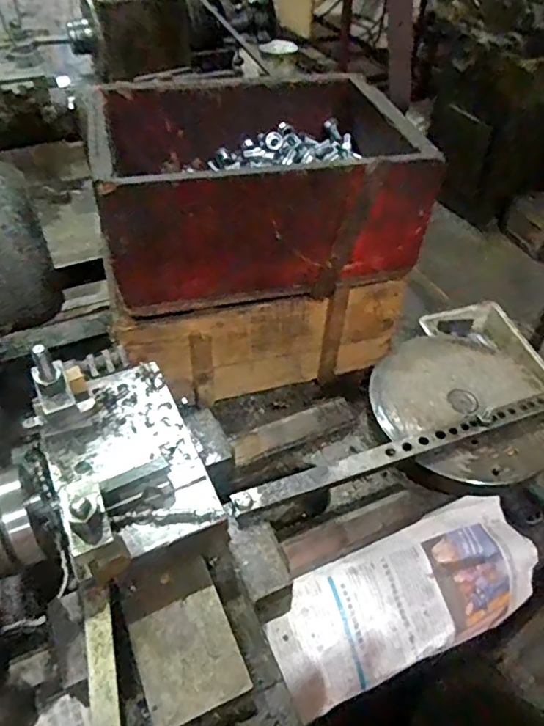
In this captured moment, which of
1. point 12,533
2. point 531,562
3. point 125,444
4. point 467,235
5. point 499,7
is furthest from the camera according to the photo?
point 467,235

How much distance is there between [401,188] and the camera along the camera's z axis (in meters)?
0.583

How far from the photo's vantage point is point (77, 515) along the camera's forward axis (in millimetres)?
352

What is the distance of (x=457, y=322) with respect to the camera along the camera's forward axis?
32.44 inches

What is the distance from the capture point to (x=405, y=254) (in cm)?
65.0

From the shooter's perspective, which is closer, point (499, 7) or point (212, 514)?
point (212, 514)

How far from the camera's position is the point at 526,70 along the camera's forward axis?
202.7cm

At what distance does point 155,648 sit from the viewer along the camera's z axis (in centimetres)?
38.8

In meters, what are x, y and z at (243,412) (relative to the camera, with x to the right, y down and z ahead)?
(-0.038, 0.067, 0.745)

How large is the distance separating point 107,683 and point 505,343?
0.697m

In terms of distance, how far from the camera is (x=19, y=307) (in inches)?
23.84

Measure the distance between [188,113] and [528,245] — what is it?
6.764ft

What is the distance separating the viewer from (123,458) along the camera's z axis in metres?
0.449

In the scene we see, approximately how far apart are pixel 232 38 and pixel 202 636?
1.153m

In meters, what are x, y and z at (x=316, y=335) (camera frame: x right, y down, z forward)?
(0.057, -0.035, 0.711)

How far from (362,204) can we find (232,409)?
1.049 ft

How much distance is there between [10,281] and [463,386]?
49.3 centimetres

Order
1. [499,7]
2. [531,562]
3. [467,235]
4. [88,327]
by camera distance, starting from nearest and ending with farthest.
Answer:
[531,562], [88,327], [499,7], [467,235]

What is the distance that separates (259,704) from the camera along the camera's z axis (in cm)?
38.0

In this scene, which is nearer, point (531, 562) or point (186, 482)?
point (186, 482)

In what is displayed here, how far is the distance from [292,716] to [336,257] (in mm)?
440

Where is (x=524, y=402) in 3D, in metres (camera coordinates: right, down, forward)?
(0.254, 0.040, 0.555)

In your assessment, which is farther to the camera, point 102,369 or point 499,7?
point 499,7
